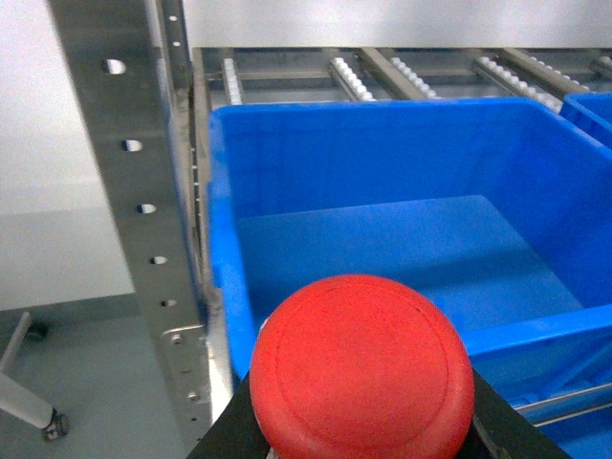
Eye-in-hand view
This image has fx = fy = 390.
Q1. Report the depth value at the red button at pixel <362, 367>. (Unit: millimetres)
A1. Around 65mm.

Q2. how much behind the spot at <541, 176> is the spot at <183, 97>
(Unit: millimetres)
A2. The spot at <183, 97> sits 309mm further back.

Q3. Does the camera see the spot at <143, 231> from a shorter distance than the spot at <191, 342>? Reply YES or NO.
A3. YES

Q4. Estimate the camera's range to the spot at <380, 52>. (Unit: millimetres)
A4. Its depth is about 1033mm.

